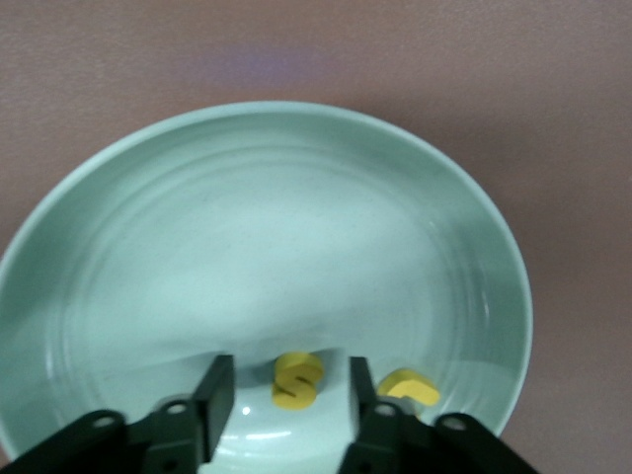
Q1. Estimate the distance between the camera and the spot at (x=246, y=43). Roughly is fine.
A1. about 13 centimetres

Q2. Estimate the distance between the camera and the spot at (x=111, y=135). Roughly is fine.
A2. about 13 centimetres

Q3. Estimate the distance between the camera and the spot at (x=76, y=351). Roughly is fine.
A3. about 14 centimetres

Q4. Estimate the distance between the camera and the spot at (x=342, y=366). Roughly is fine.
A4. about 17 centimetres

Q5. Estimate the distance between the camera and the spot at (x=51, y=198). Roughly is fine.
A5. about 11 centimetres

